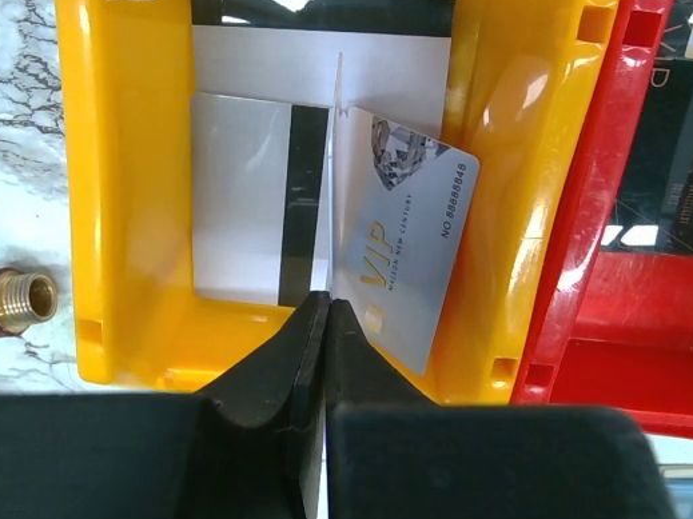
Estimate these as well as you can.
What's the distance to the spot at pixel (588, 315) from the camera position? A rough figure will do.
22 cm
Estimate how far from the lens the brass fitting at (18, 300) is. A rough figure will do.
20 cm
Any idea how far the yellow tray at (76, 188) is from the silver VIP card at (406, 240)? A rough figure will do.
10 cm
What's the straight distance from the spot at pixel (39, 75) over to the brass fitting at (18, 300)? A rough figure will do.
8 cm
Is it the yellow tray at (76, 188) or the spot at pixel (688, 456) that's closer to the camera?
the yellow tray at (76, 188)
Find the depth of the spot at pixel (338, 99). A rough figure will do.
18 cm
Depth to the spot at pixel (473, 80), please. A rough figure will do.
18 cm
